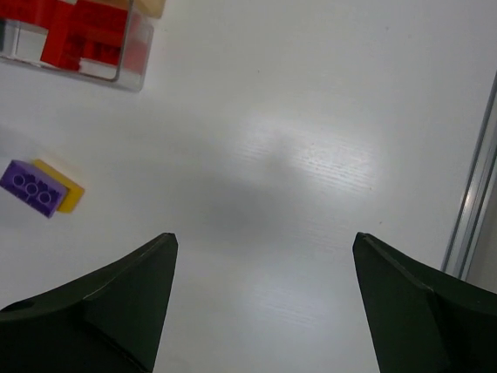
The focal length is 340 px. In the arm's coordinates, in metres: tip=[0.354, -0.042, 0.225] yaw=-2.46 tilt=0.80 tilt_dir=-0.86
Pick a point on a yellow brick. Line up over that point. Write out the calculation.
Yellow brick: at (76, 191)
Where the gripper would land: (272, 197)
Offset right in the picture ≈ -0.220 m
Offset up in the picture ≈ 0.008 m
Picture right, in the arm's axes = (cos(yaw), sin(yaw)) = (cos(-2.46), sin(-2.46)) = (-0.777, -0.630)
Picture up, in the arm's axes = (-sin(yaw), cos(yaw)) = (0.630, -0.777)
Move = offset right × picture right + offset up × picture up = -0.220 × (-0.777, -0.630) + 0.008 × (0.630, -0.777) = (0.176, 0.132) m
Target = tip + move = (0.354, -0.042) + (0.176, 0.132) = (0.530, 0.090) m
Distance to move = √(0.176² + 0.132²) = 0.220 m
Lined up before the move (within 0.02 m)? 0.220 ≥ 0.02, so no
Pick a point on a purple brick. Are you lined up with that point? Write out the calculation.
Purple brick: at (23, 179)
Where the gripper would land: (272, 197)
Offset right in the picture ≈ -0.258 m
Offset up in the picture ≈ 0.022 m
Picture right, in the arm's axes = (cos(yaw), sin(yaw)) = (cos(-2.46), sin(-2.46)) = (-0.777, -0.630)
Picture up, in the arm's axes = (-sin(yaw), cos(yaw)) = (0.630, -0.777)
Move = offset right × picture right + offset up × picture up = -0.258 × (-0.777, -0.630) + 0.022 × (0.630, -0.777) = (0.214, 0.145) m
Target = tip + move = (0.354, -0.042) + (0.214, 0.145) = (0.568, 0.103) m
Distance to move = √(0.214² + 0.145²) = 0.258 m
Lined up (within 0.02 m)? 0.258 ≥ 0.02, so no
